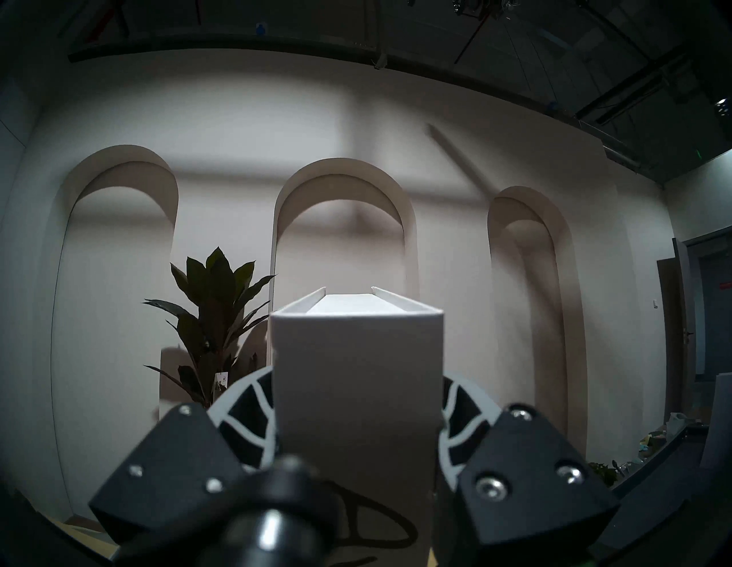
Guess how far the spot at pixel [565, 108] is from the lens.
212.2 cm or so.
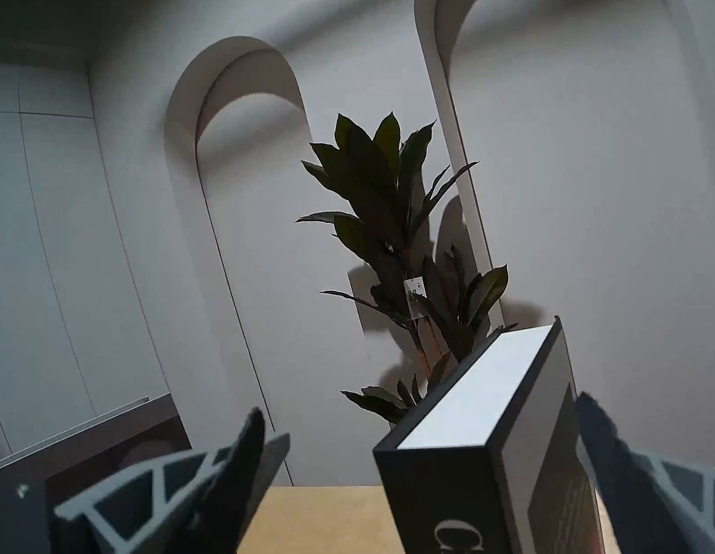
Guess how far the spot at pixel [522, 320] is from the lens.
153.0 cm or so.
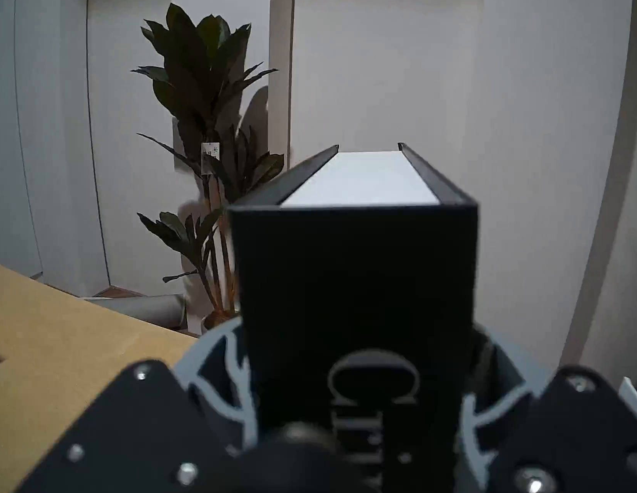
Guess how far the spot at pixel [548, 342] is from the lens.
138.5 cm or so.
